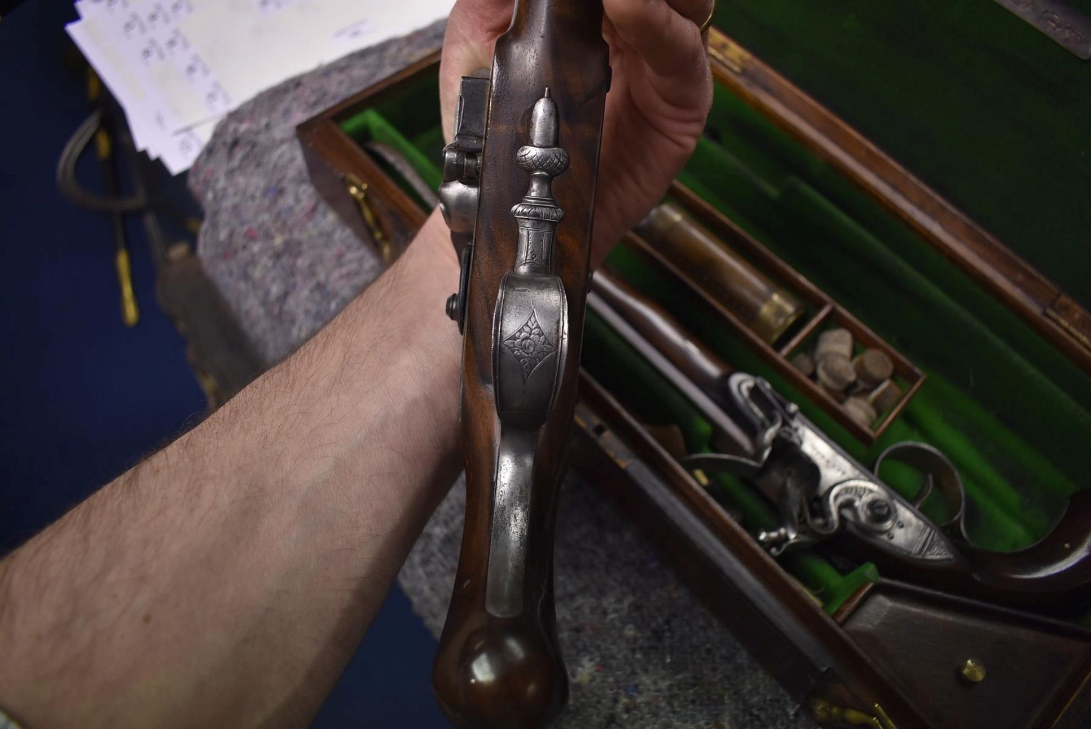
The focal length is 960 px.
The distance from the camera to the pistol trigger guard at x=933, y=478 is forty-two centimetres.
